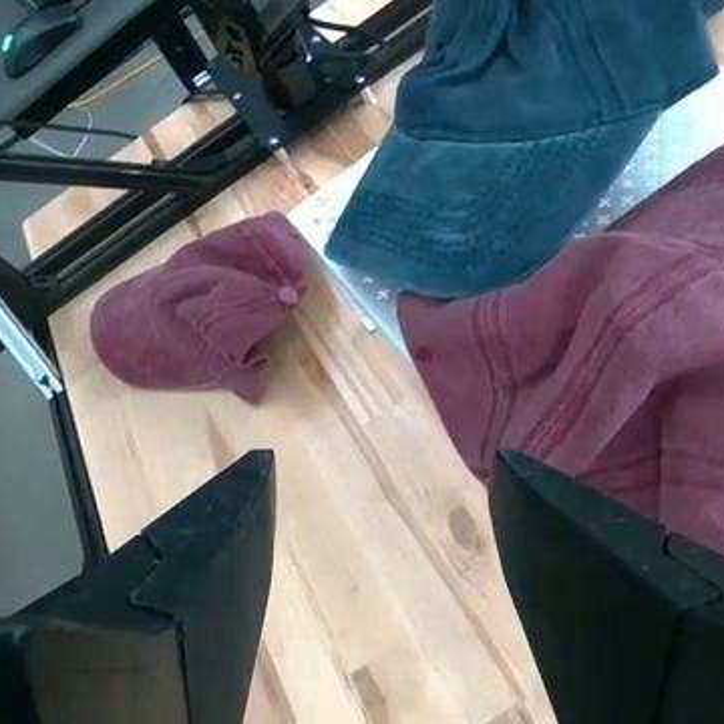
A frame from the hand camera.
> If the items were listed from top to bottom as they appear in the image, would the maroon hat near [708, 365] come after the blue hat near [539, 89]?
Yes.
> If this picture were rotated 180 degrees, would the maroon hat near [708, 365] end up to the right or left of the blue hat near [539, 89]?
Left.
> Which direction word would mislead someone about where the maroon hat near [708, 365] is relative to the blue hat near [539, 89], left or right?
Left.
